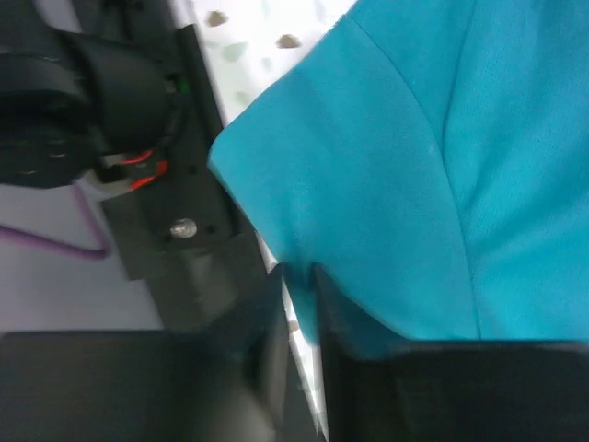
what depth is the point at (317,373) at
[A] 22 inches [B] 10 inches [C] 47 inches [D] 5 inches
B

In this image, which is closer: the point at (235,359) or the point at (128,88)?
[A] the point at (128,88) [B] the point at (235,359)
B

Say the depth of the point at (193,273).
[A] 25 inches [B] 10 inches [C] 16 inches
B

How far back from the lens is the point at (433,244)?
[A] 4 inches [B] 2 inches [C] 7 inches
C

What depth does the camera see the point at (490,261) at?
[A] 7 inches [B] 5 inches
A

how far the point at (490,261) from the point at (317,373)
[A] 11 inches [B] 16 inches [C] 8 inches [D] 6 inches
D

